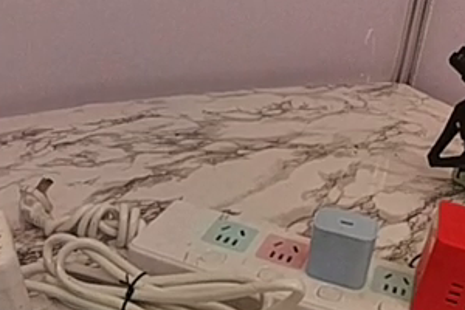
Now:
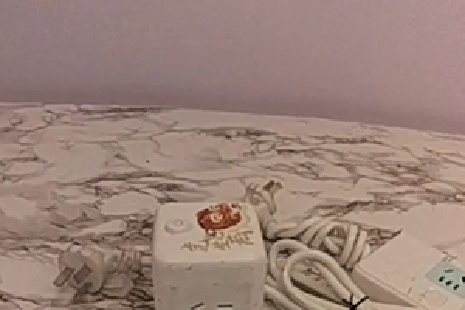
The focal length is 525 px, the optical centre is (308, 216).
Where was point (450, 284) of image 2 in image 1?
[228, 241]
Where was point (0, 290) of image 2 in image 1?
out of view
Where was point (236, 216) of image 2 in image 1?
out of view
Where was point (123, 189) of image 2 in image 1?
out of view
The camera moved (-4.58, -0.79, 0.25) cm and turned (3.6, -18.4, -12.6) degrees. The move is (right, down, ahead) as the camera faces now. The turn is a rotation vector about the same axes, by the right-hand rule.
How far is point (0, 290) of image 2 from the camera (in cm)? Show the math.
In image 1: out of view, so can't triangulate
Depth by eye ≈ 31.4 cm
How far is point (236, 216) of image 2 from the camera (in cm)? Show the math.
In image 1: out of view, so can't triangulate
Depth by eye ≈ 28.1 cm
